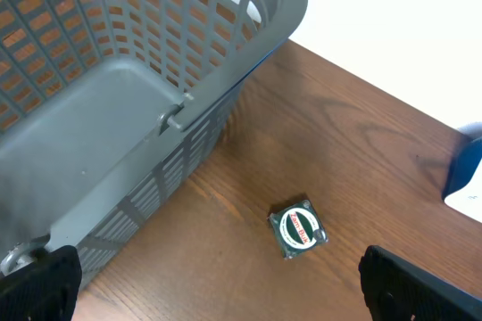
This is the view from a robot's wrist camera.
- How far is the green packet from me, looking through this camera? Report lengths in mm.
- It's roughly 398mm from the lens.
- How far does the green packet sit to either side of the jaws? Report lengths in mm.
- 112mm right, roughly.
